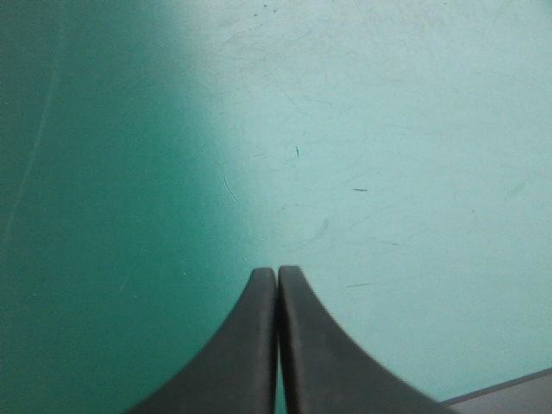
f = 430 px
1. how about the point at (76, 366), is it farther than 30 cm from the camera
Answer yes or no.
no
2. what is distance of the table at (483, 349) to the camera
Close to 23.2 cm.
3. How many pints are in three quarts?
There are six pints in three quarts.
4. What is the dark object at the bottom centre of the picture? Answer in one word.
Gripper
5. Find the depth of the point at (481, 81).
It's roughly 31.4 cm from the lens.
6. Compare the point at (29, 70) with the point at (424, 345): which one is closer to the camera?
It looks like the point at (424, 345) is nearer.
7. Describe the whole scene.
A flat green surface with small dark scuffs and scratches fills most of the view, darker on the left and paler on the right. Dark, pointed gripper fingers reach in from the bottom and meet near the middle. A grey area shows past the surface's edge in the bottom right corner.
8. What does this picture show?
It shows dark gripper fingers over a scuffed green surface with nothing else resting on it.
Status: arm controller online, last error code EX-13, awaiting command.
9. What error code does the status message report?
The last error code reported is EX-13.
